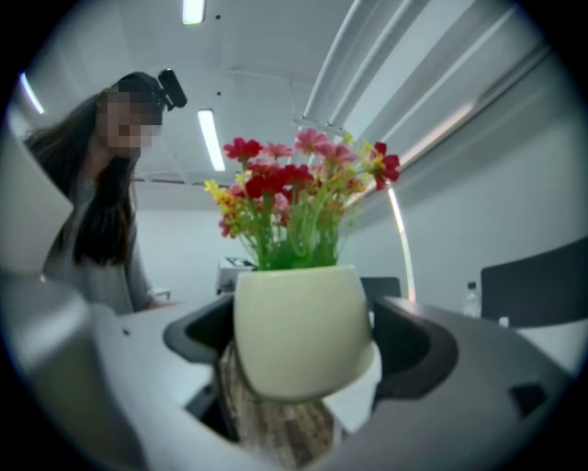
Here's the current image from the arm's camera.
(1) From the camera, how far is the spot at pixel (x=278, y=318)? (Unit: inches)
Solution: Maybe 2.7 in.
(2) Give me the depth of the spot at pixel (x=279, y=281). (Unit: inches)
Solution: 3.0 in, roughly.
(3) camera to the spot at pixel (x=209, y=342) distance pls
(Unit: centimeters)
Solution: Looks like 6.5 cm.
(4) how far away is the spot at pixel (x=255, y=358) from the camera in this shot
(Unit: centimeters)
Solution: Its depth is about 6.6 cm.
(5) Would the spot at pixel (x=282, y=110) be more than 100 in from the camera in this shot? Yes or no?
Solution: No.
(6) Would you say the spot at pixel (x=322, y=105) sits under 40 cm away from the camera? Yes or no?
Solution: No.
